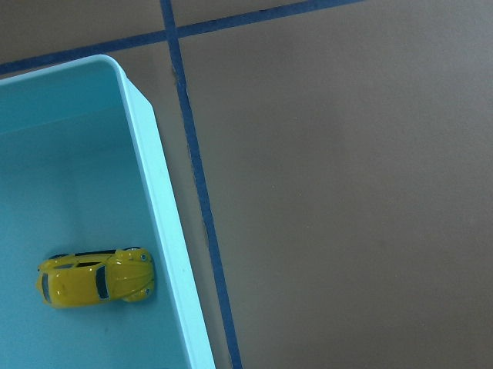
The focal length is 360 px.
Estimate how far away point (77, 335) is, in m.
0.355
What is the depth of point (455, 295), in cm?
34.6
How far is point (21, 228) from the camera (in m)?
0.350
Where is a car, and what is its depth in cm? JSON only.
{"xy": [96, 277], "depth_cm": 31.7}
